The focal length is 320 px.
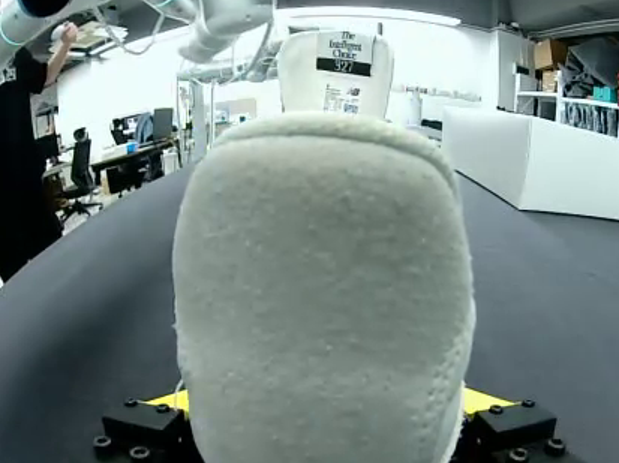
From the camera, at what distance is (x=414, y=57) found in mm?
4036

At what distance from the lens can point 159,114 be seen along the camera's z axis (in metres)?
2.078

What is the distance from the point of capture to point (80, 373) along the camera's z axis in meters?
0.142

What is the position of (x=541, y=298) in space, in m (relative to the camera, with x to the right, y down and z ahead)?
(0.179, 0.047, 0.191)

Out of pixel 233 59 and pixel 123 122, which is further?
pixel 123 122

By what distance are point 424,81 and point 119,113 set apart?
16.106ft

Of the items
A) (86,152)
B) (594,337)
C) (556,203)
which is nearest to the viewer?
(594,337)

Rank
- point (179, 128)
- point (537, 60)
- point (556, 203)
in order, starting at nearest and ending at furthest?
point (556, 203) < point (179, 128) < point (537, 60)

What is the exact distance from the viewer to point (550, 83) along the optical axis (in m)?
3.115

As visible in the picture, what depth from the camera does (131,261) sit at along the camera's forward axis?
281 millimetres

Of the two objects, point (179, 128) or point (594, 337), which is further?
point (179, 128)

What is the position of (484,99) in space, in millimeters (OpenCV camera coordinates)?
(2645, -2148, 4047)

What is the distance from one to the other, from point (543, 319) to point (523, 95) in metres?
5.153

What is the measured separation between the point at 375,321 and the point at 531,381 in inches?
5.67

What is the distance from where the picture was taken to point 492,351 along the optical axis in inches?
5.89

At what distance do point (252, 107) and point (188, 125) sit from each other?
8.398 ft

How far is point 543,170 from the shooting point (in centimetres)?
35.8

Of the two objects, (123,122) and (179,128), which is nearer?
(179,128)

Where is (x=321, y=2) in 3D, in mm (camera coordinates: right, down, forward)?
(105, -3500, 3842)

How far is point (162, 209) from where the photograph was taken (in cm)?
44.3

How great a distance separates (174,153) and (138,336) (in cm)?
234.7

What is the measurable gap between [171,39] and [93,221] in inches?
207.24

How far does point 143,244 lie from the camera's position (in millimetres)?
318
